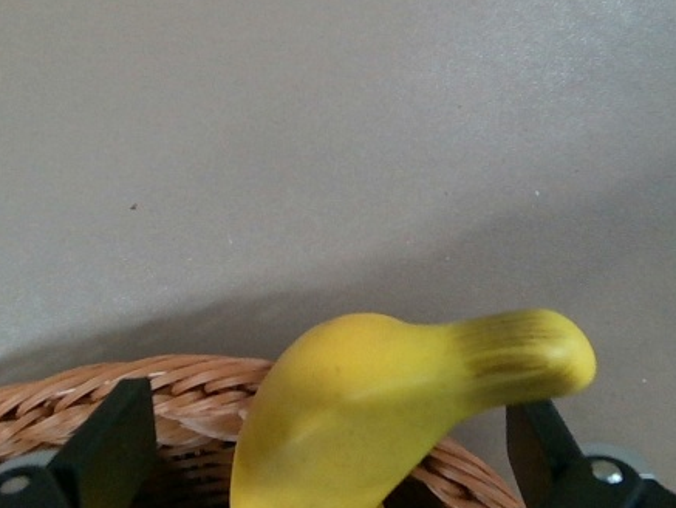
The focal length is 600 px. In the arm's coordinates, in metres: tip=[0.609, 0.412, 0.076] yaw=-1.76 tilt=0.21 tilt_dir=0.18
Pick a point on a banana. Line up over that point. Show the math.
Banana: at (392, 414)
Where the gripper would land: (330, 386)
Error right in the picture ≈ 0.018 m
Error up in the picture ≈ 0.007 m, after correcting for the viewing angle (in raw pixels, the point is below the landing spot)
Picture right, in the arm's axes = (cos(yaw), sin(yaw)) = (cos(-1.76), sin(-1.76)) = (-0.188, -0.982)
Picture up, in the arm's axes = (-sin(yaw), cos(yaw)) = (0.982, -0.188)
Move = error right × picture right + error up × picture up = 0.018 × (-0.188, -0.982) + 0.007 × (0.982, -0.188) = (0.003, -0.019) m
New position = tip + move = (0.609, 0.412) + (0.003, -0.019) = (0.612, 0.393) m
Length of the move = √(0.003² + (-0.019)²) = 0.019 m
Lined up before the move (within 0.02 m)? 0.019 < 0.02, so yes
